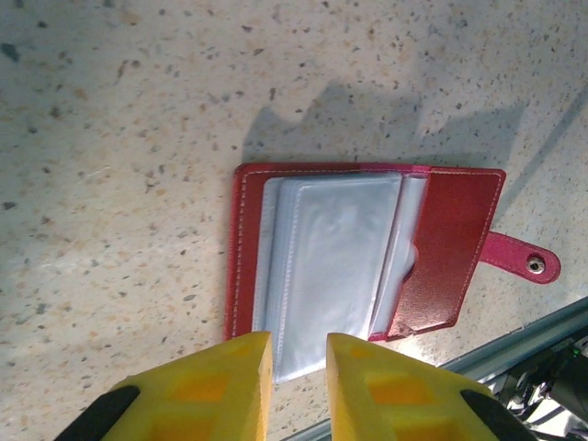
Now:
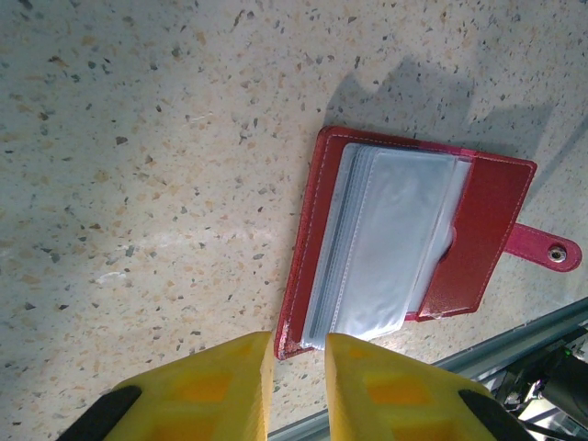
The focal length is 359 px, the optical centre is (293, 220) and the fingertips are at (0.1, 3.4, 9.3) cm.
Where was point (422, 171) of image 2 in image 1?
[360, 197]
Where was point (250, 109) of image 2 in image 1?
[152, 157]
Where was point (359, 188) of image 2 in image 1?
[286, 223]
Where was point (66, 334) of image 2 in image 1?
out of view
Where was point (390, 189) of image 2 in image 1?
[323, 220]
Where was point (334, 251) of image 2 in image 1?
[270, 287]
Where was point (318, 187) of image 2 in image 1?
[241, 226]
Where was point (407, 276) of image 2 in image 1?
[361, 301]
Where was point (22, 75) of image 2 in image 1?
out of view
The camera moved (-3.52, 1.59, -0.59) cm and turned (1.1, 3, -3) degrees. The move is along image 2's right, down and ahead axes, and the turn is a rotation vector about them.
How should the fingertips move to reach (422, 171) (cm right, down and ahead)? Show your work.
Same point in image 1: (360, 197)
Lens distortion: small
Corrected for the turn = (360, 197) rotated by (-1.1, -3, 3) degrees = (342, 207)
Shift in x = 342 - 422 = -80 px
Pixels from centre = 342 - 293 = 49 px
Depth = (focal length * move right - pixels from centre * move ahead) / shift = (359 * (-3.52) - 49 * (-0.59)) / (-80) = (-1263.68 - (-28.91)) / (-80) = -1234.77 / (-80) = 15.4 cm
Right of the camera = (x - centre x) * depth / focal length = (422 - 293) * 15.4 / 359 = 5.5 cm
Down from the camera = (y - centre y) * depth / focal length = (171 - 220) * 15.4 / 359 = -2.1 cm
From the fingertips = (right, down, depth) - fingertips = (5.5, -2.1, 15.4) - (0.1, 3.4, 9.3) = (5.4, -5.5, 6.1) cm
Would closing now pinch that exact spot? no
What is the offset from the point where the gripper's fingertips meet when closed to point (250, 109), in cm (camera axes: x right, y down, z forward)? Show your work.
Same point in image 1: (152, 157)
Lens distortion: small
Corrected for the turn = (152, 157) rotated by (-1.1, -3, 3) degrees = (134, 155)
Shift in x = 134 - 250 = -116 px
Pixels from centre = 134 - 293 = -159 px
Depth = (focal length * move right - pixels from centre * move ahead) / shift = (359 * (-3.52) - (-159) * (-0.59)) / (-116) = (-1263.68 - 93.81) / (-116) = -1357.49 / (-116) = 11.7 cm
Right of the camera = (x - centre x) * depth / focal length = (250 - 293) * 11.7 / 359 = -1.4 cm
Down from the camera = (y - centre y) * depth / focal length = (109 - 220) * 11.7 / 359 = -3.6 cm
From the fingertips = (right, down, depth) - fingertips = (-1.4, -3.6, 11.7) - (0.1, 3.4, 9.3) = (-1.5, -7.0, 2.4) cm
Would closing now pinch that exact spot? no
